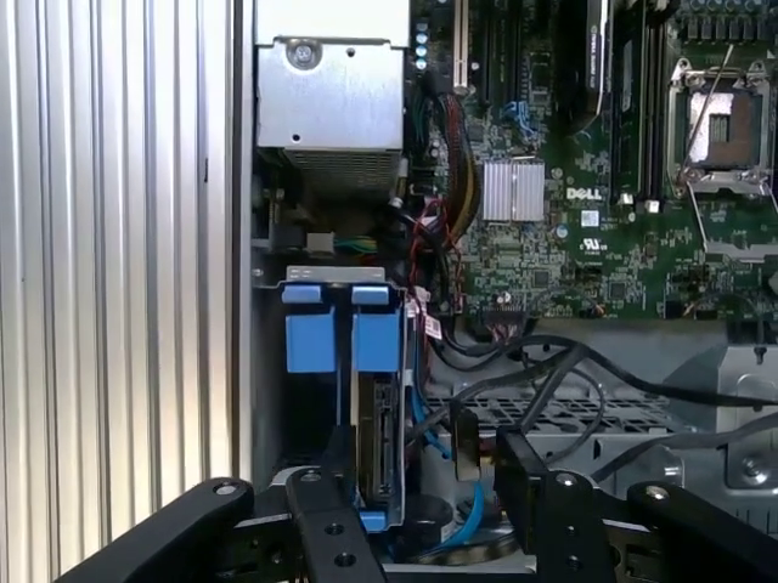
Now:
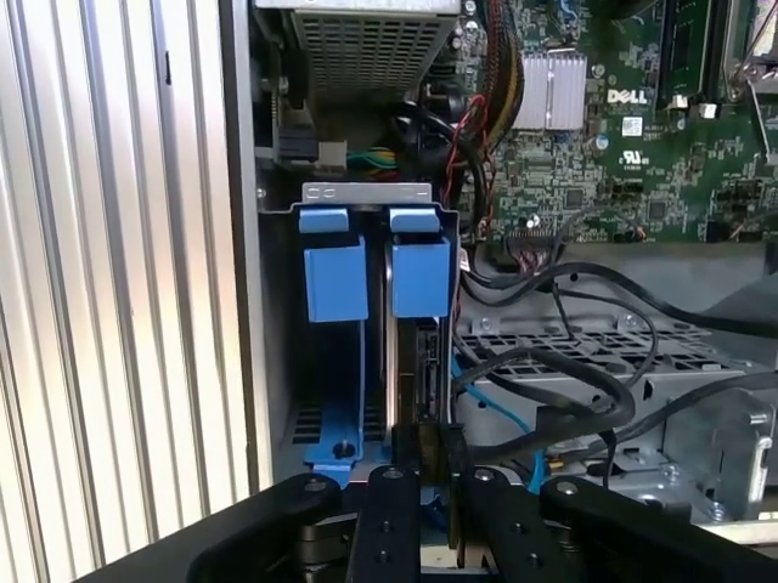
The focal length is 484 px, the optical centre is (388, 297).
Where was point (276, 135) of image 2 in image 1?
[272, 230]
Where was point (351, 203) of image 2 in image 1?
[324, 281]
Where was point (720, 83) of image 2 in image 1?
[664, 183]
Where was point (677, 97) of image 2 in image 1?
[624, 195]
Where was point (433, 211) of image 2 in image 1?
[386, 289]
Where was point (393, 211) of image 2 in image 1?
[355, 288]
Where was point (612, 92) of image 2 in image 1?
[570, 190]
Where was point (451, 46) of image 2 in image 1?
[431, 155]
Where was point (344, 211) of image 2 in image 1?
[318, 288]
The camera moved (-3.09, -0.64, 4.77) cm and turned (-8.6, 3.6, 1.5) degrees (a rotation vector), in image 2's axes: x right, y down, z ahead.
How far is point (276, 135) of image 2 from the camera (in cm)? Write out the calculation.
Match in image 1: (272, 230)
Lens distortion: small
Corrected for the turn = (272, 230) rotated by (8.6, -3.6, -1.5) degrees = (232, 156)
Disparity in x = 232 - 276 = -44 px
Pixels from centre = 232 - 388 = -156 px
Depth = (focal length * move right - pixels from centre * move ahead) / disparity = (484 * (-3.09) - (-156) * 4.77) / (-44) = (-1495.56 - (-744.12)) / (-44) = -751.44 / (-44) = 17.1 cm
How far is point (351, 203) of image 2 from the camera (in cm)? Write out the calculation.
Match in image 1: (324, 281)
Lens distortion: small
Corrected for the turn = (324, 281) rotated by (8.6, -3.6, -1.5) degrees = (290, 209)
Disparity in x = 290 - 351 = -61 px
Pixels from centre = 290 - 388 = -98 px
Depth = (focal length * move right - pixels from centre * move ahead) / disparity = (484 * (-3.09) - (-98) * 4.77) / (-61) = (-1495.56 - (-467.46)) / (-61) = -1028.1 / (-61) = 16.9 cm
